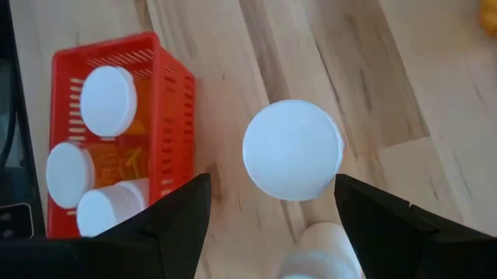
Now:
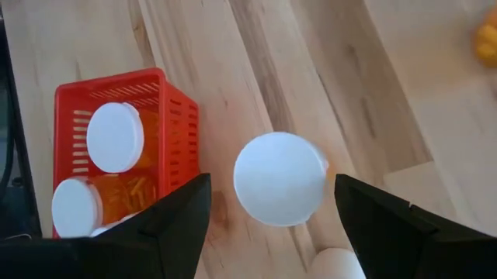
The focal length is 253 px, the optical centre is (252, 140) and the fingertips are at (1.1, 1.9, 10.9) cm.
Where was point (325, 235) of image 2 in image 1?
[316, 209]
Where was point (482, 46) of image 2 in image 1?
[488, 14]
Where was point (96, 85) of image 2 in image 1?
[92, 51]
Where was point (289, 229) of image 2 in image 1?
[281, 202]
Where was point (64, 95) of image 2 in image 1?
[60, 61]
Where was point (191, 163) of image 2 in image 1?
[186, 134]
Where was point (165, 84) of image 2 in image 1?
[159, 48]
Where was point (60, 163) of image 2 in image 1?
[56, 128]
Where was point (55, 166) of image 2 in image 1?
[51, 130]
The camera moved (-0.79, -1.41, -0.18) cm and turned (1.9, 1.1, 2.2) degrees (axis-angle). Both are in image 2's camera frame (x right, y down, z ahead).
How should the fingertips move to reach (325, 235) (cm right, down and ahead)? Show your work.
Same point in image 1: (316, 209)
Lens distortion: small
Corrected for the turn = (316, 209) rotated by (-1.9, -1.1, -2.2) degrees = (314, 215)
Disparity in y = 215 - 235 = -20 px
Pixels from centre = 215 - 140 = 75 px
Depth = (focal length * move down - pixels from centre * move ahead) / disparity = (253 * (-1.41) - 75 * (-0.18)) / (-20) = (-356.73 - (-13.5)) / (-20) = -343.23 / (-20) = 17.2 cm
Right of the camera = (x - centre x) * depth / focal length = (325 - 252) * 17.2 / 253 = 5.0 cm
Down from the camera = (y - centre y) * depth / focal length = (235 - 140) * 17.2 / 253 = 6.5 cm
Offset = (right, down, depth) - fingertips = (5.0, 6.5, 17.2) - (1.1, 1.9, 10.9) = (3.9, 4.6, 6.3) cm
If I closed now, would that point be between the fingertips? no
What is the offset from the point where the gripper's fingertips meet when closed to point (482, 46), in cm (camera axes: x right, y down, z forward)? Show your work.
Same point in image 1: (488, 14)
Lens distortion: small
Corrected for the turn = (488, 14) rotated by (-1.9, -1.1, -2.2) degrees = (471, 18)
Disparity in y = 18 - 46 = -28 px
Pixels from centre = 18 - 140 = -122 px
Depth = (focal length * move down - pixels from centre * move ahead) / disparity = (253 * (-1.41) - (-122) * (-0.18)) / (-28) = (-356.73 - 21.96) / (-28) = -378.69 / (-28) = 13.5 cm
Right of the camera ~ 12.4 cm
Down from the camera ~ -5.1 cm
Offset = (right, down, depth) - fingertips = (12.4, -5.1, 13.5) - (1.1, 1.9, 10.9) = (11.3, -7.0, 2.6) cm
If I closed now, would that point be between the fingertips? no
